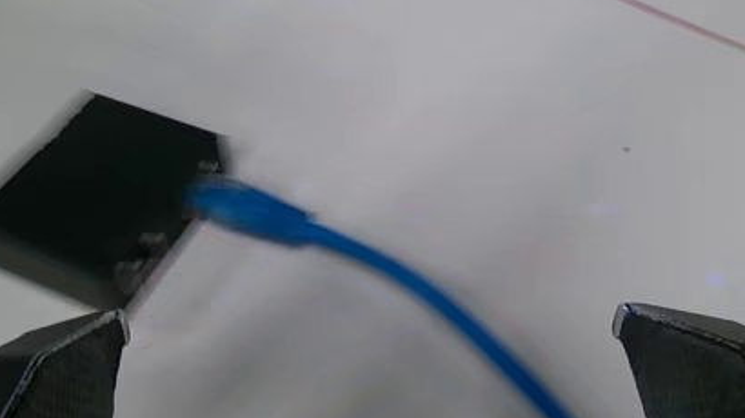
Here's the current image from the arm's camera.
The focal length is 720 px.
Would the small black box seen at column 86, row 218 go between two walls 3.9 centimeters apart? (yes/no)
No
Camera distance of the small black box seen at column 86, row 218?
Roughly 0.17 meters
